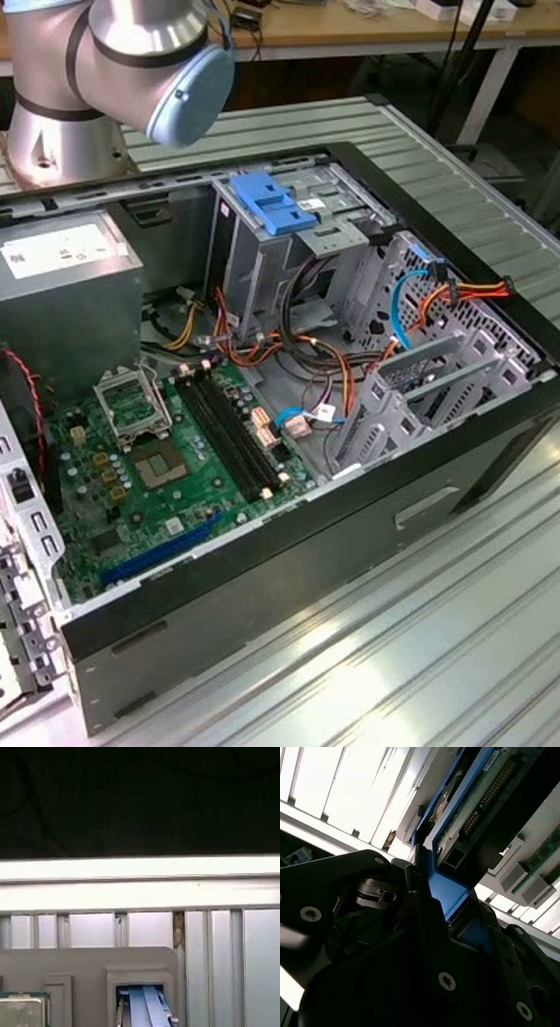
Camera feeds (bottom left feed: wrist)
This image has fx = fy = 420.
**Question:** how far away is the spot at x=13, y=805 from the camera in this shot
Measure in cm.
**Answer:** 112.7 centimeters

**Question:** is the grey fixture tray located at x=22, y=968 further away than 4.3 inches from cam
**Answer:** yes

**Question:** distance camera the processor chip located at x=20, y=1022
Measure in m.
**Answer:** 0.260 meters

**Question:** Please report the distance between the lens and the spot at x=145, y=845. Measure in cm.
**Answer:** 113.6 centimeters

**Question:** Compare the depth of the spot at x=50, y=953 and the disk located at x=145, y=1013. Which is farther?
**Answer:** the spot at x=50, y=953

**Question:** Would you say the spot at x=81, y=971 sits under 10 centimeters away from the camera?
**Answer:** no

